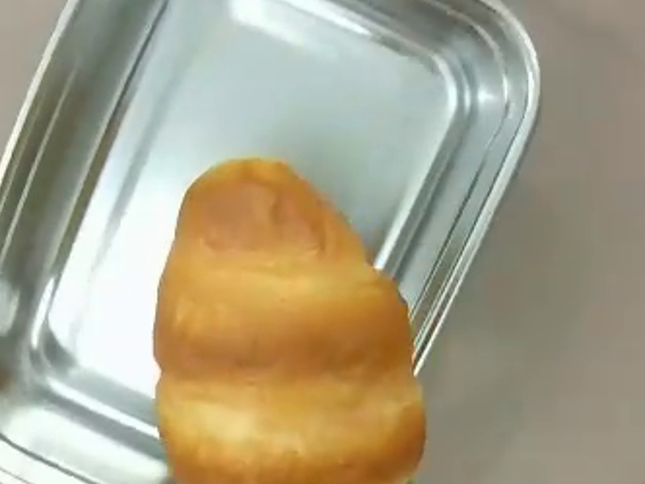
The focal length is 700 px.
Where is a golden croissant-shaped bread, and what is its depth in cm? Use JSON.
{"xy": [288, 393], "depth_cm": 10.2}
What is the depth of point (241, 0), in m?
0.22
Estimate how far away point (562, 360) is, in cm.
25.3
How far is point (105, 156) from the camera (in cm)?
22.6
